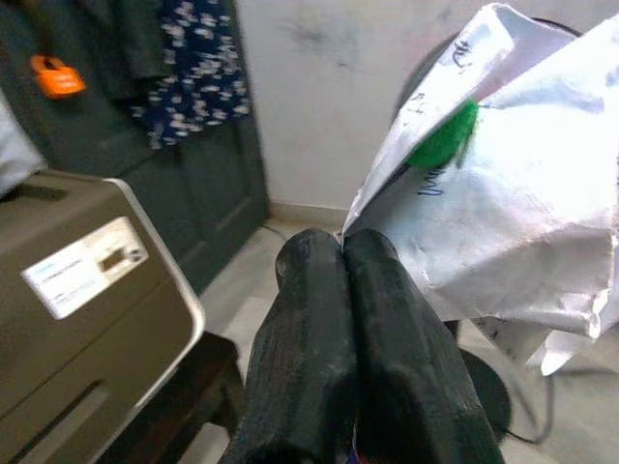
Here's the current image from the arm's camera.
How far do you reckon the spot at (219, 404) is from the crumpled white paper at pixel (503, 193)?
0.519m
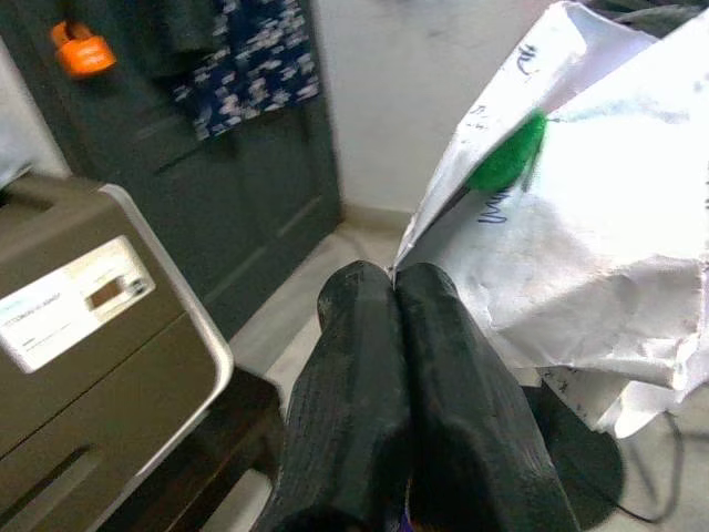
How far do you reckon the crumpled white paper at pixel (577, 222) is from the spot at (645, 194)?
0.013m
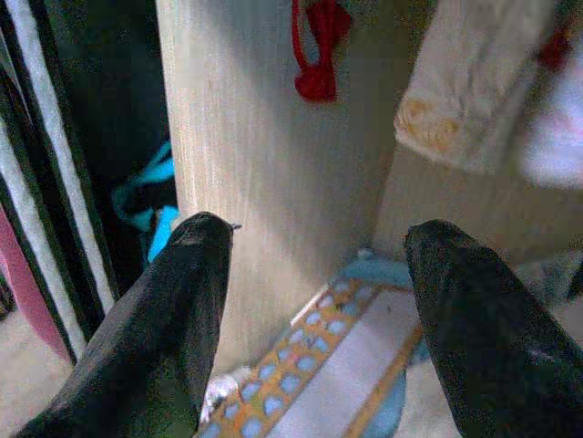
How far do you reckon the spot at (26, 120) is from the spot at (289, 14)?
0.240m
